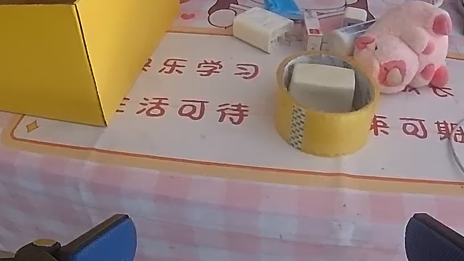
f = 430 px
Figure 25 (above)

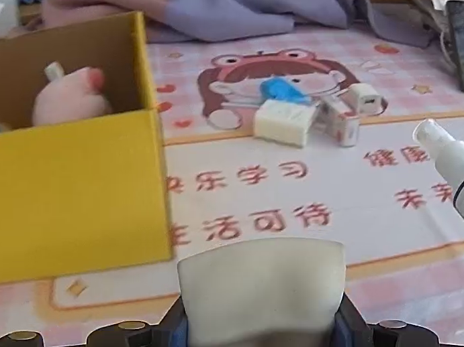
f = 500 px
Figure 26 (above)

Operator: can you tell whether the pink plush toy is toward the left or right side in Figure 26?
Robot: left
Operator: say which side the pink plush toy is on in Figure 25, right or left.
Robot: right
